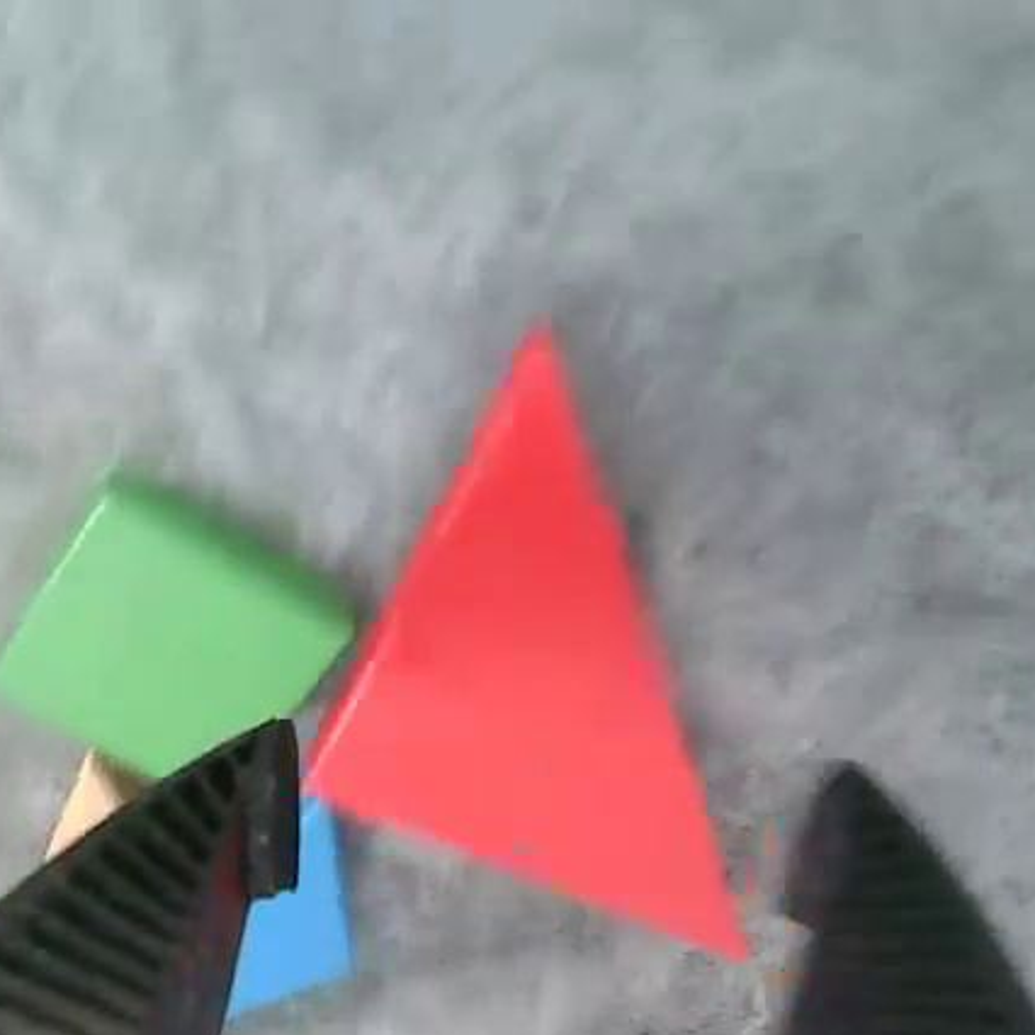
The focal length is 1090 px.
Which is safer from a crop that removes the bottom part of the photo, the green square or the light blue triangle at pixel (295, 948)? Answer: the green square
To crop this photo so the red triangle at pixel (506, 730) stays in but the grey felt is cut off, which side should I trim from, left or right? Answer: left
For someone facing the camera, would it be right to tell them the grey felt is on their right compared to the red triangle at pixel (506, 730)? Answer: yes
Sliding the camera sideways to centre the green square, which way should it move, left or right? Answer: left
